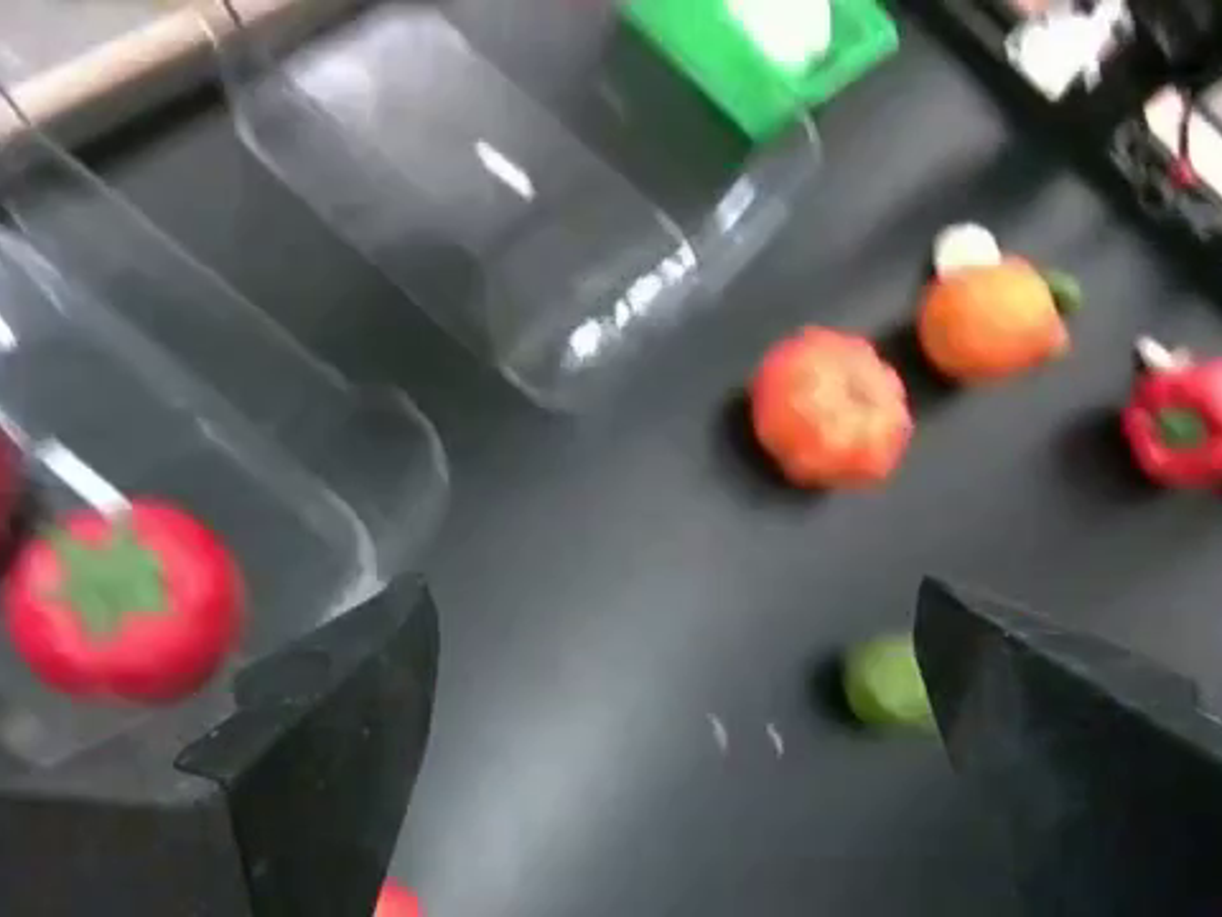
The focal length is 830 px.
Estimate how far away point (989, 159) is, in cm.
60.4
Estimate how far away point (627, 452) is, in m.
0.418
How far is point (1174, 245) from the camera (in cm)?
64.4
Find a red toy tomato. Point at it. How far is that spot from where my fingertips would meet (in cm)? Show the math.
Where the fingertips would meet: pixel (684, 611), depth ≈ 11.0 cm
Red toy tomato: pixel (123, 589), depth ≈ 26.3 cm
Forward = object depth − fingertip depth = 26.3 − 11.0 = 15.3 cm
Right of the fingertips ≈ -16.6 cm
Down from the fingertips ≈ 2.0 cm
Distance = √(forward² + right² + down²) = √(15.3² + (-16.6)² + 2.0²) = 22.7 cm
